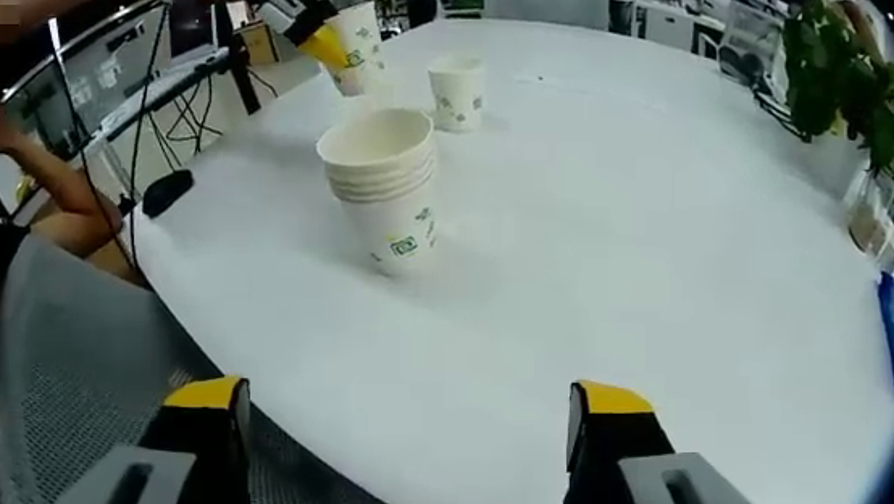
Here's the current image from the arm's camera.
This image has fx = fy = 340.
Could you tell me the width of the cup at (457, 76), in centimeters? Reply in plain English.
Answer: For the cup at (457, 76), the width is 5.8 cm.
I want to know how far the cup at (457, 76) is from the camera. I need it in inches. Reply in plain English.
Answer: The cup at (457, 76) lies at roughly 14.1 in from the camera.
